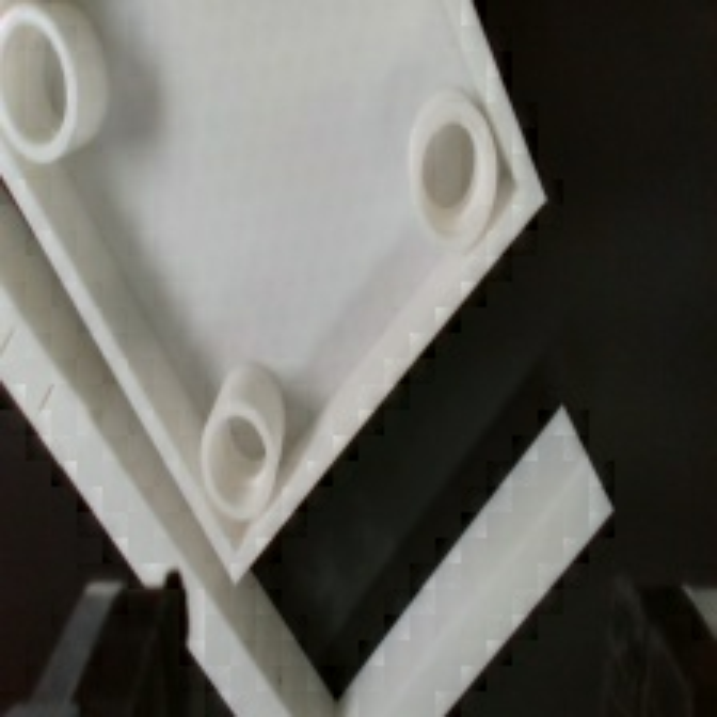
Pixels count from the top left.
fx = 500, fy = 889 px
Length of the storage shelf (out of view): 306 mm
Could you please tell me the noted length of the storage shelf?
The noted length of the storage shelf is 306 mm.
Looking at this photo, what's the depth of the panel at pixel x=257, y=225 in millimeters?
Maybe 226mm.
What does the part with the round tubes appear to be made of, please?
It appears to be made of white plastic.
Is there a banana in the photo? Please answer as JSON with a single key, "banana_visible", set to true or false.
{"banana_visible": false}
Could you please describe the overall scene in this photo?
A white, tray-like part with raised edges and short round tubes near its corners is seen at an angle against a very dark background. Below it are other long white pieces that meet near the bottom of the view. Dark gripper parts are partly visible at the lower left and lower right.
